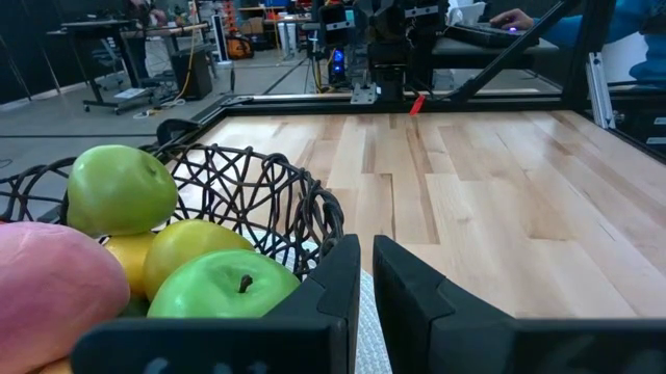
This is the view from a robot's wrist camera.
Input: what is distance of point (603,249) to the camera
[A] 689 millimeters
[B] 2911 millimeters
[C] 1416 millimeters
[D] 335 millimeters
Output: [D] 335 millimeters
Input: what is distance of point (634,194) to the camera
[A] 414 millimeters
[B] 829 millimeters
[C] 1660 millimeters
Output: [A] 414 millimeters
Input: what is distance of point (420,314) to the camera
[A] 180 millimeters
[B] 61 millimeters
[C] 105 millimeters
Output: [B] 61 millimeters
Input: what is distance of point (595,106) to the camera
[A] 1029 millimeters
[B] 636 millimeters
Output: [B] 636 millimeters
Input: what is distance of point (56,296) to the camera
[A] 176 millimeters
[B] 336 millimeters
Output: [A] 176 millimeters
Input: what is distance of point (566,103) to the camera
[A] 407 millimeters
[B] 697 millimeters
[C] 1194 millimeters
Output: [B] 697 millimeters
